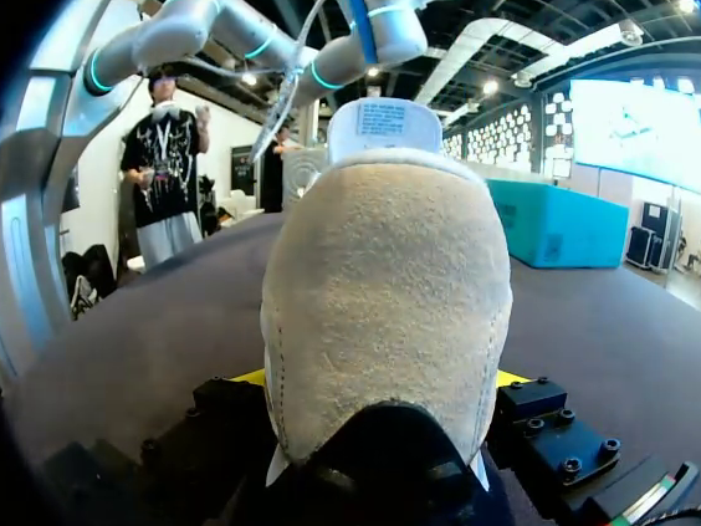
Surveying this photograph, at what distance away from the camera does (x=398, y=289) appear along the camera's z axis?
6.1 cm

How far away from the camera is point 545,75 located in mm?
3595

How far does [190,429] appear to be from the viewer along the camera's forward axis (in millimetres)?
54

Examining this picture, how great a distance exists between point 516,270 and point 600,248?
0.780 ft

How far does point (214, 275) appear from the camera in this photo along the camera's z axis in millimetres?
325

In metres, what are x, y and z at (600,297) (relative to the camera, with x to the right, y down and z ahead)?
(0.341, 0.046, 0.234)

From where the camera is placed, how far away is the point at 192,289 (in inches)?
11.11

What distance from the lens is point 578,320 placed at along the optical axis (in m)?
0.194

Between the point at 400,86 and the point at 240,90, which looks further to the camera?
the point at 400,86

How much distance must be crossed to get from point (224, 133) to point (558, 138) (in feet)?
23.300

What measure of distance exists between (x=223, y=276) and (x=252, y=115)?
6.708 m

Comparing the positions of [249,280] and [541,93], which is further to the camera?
[541,93]

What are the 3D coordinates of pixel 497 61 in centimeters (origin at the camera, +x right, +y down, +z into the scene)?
(314.6, -467.7, 392.1)

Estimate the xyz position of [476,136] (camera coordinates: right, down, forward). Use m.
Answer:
(3.390, -3.576, 6.042)

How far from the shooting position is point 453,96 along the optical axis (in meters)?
5.962

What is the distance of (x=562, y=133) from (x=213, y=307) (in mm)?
6780

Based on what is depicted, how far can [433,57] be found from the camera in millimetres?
4352

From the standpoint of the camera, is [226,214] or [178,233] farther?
[226,214]

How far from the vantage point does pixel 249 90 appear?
5.086m

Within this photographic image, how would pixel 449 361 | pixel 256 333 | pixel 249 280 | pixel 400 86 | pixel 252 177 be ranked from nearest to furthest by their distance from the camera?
pixel 449 361 → pixel 256 333 → pixel 249 280 → pixel 252 177 → pixel 400 86

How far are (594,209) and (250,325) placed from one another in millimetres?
559

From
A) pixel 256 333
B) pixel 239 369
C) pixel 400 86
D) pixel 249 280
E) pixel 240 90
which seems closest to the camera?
pixel 239 369

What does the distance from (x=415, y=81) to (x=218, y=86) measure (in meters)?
4.971
